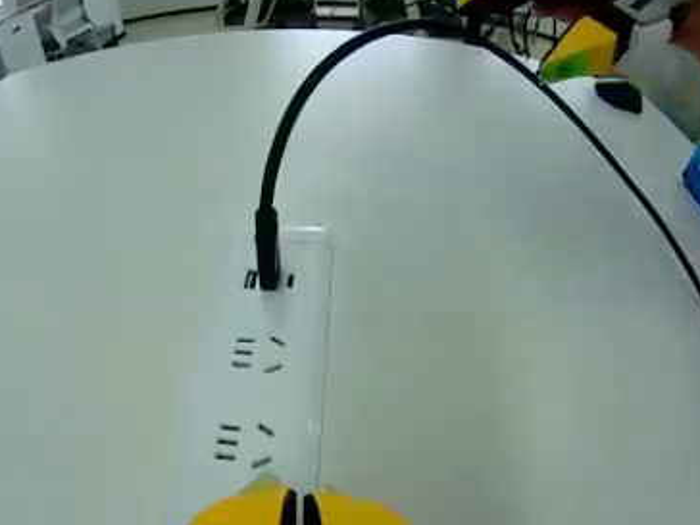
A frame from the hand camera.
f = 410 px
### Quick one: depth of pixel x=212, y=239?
about 0.223 m

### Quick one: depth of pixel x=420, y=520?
about 0.132 m

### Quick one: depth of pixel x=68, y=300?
about 0.185 m

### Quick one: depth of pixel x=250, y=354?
about 0.175 m

